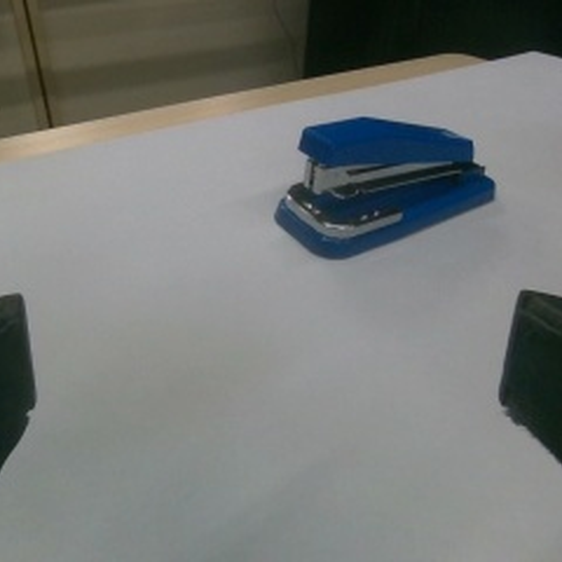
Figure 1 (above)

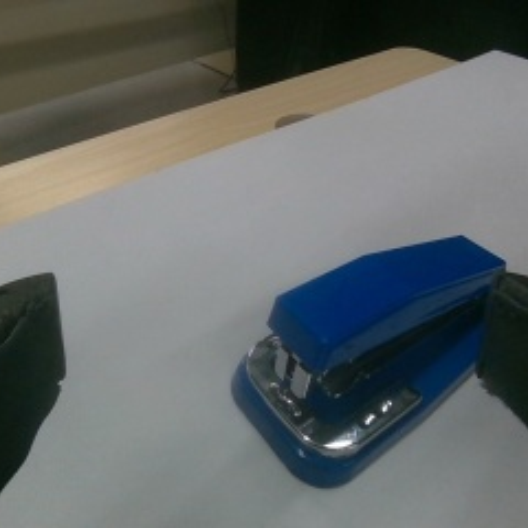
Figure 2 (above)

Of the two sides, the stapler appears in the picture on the right.
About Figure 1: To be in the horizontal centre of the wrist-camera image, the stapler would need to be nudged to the left.
